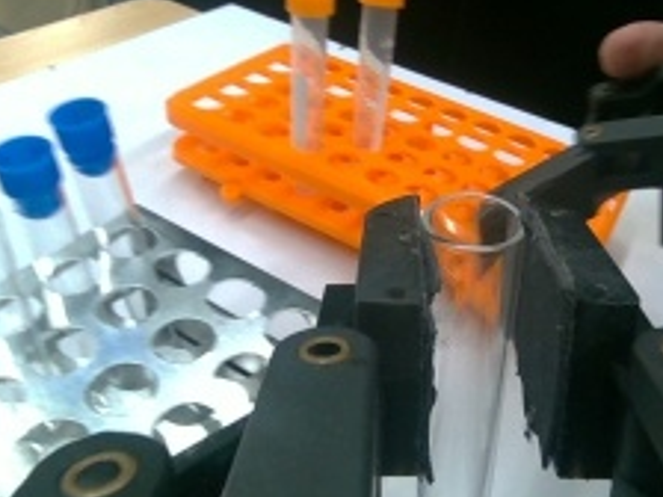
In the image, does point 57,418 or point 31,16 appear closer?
point 57,418

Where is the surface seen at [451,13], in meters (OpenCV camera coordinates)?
(0.219, -0.428, 1.146)

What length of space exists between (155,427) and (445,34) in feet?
3.680

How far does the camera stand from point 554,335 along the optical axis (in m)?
0.080

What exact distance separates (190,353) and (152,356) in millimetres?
11

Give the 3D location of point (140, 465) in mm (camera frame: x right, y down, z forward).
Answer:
(-17, 20, 61)

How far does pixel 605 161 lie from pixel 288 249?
199 mm

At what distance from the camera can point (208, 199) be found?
14.92 inches

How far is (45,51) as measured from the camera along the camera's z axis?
546 millimetres

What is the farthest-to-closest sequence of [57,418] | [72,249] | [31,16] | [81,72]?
[31,16] > [81,72] > [72,249] > [57,418]

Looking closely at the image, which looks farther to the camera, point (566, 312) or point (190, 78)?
point (190, 78)

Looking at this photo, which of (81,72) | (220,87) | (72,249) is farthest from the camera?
(81,72)

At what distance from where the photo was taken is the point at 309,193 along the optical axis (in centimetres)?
35.5

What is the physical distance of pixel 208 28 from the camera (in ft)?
1.847

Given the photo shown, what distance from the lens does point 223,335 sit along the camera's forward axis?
202 millimetres

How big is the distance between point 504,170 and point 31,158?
23.5 cm

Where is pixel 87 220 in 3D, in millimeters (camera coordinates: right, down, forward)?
(-77, -9, 215)

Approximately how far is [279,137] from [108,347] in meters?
0.176

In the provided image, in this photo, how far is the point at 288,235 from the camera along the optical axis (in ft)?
1.178

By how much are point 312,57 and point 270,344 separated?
158 mm

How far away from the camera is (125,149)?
41.1cm

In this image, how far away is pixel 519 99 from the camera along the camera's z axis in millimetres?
1133

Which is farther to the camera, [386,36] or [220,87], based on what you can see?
[220,87]
